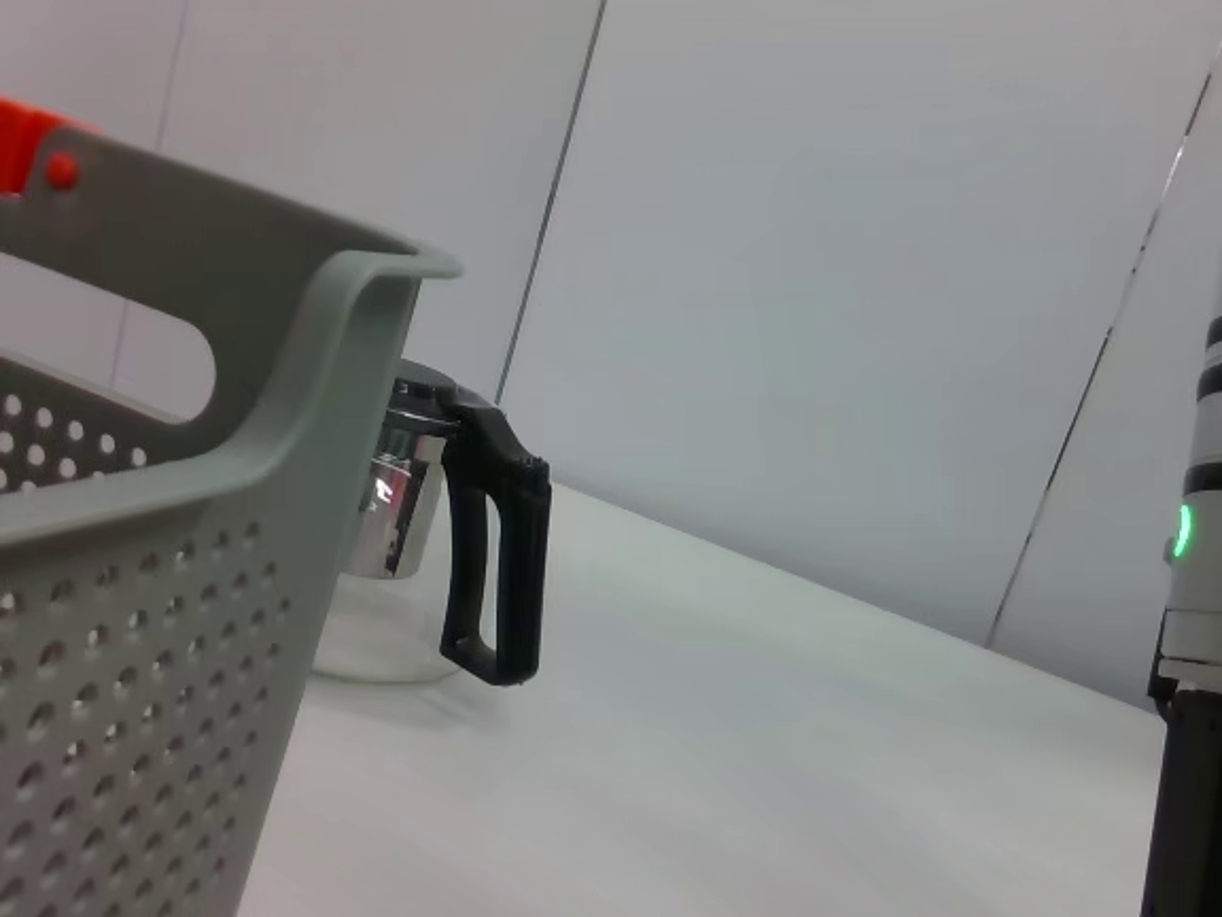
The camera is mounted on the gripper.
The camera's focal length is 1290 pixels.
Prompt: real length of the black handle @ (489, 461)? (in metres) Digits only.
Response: 0.108

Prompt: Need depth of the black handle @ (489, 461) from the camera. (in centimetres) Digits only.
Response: 49.1

